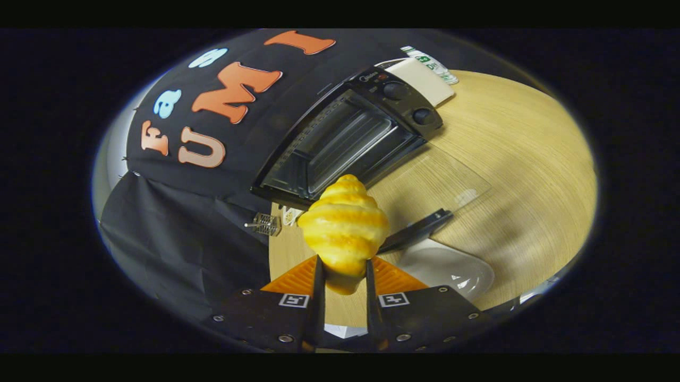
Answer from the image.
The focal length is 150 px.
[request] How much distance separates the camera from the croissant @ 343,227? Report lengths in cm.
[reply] Approximately 11.6 centimetres
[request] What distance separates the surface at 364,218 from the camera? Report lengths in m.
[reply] Approximately 0.117 metres
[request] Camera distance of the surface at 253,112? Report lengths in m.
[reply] Approximately 0.481 metres
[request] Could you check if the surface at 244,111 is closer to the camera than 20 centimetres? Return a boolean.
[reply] False
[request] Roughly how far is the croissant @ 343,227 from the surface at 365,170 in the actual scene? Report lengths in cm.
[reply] Approximately 22.1 centimetres
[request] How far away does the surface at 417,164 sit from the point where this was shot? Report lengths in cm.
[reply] Approximately 21.5 centimetres
